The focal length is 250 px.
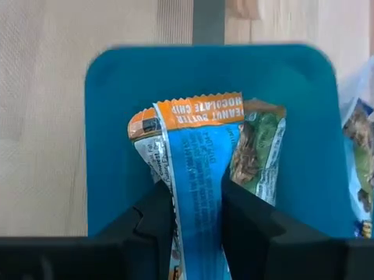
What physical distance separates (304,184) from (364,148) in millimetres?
56

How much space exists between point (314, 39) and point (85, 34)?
0.187 metres

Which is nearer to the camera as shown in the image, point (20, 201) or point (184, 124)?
point (184, 124)

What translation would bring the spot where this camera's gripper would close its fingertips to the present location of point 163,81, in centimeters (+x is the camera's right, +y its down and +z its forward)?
(-1.6, -5.0, 2.6)

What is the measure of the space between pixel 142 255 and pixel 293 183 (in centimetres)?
14.7

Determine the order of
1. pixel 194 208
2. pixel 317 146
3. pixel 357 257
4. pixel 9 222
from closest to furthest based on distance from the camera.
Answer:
pixel 357 257 → pixel 194 208 → pixel 317 146 → pixel 9 222

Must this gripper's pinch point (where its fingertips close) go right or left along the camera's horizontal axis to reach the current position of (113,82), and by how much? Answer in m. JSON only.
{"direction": "left", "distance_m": 0.040}

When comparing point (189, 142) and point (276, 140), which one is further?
point (276, 140)

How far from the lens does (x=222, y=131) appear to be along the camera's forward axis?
0.092 m

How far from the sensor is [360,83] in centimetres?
21.7

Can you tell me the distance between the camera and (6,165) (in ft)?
0.579

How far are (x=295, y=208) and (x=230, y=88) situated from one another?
88 mm

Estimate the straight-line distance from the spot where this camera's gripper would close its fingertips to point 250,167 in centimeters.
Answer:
7.1

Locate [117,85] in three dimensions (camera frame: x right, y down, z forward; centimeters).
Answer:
(-3.6, -2.8, 12.7)

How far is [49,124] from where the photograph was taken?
0.185m

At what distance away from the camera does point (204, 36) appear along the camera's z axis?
0.203m

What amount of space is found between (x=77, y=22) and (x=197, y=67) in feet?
0.412

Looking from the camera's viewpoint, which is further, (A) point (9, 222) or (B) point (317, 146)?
(A) point (9, 222)

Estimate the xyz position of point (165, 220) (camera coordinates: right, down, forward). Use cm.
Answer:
(-0.6, 2.3, 7.1)

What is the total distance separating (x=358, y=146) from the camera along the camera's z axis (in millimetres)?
179

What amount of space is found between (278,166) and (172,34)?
13.0 cm

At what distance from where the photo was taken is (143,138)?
9.7cm

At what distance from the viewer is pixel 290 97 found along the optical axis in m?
0.159

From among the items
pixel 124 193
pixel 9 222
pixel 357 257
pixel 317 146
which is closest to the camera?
pixel 357 257

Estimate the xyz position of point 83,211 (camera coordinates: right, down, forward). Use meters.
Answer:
(-0.075, 0.052, 0.178)

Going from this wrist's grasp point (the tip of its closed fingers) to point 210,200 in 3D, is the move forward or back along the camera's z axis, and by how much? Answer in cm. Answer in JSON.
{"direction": "back", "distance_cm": 2.3}

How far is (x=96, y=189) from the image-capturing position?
4.68 inches
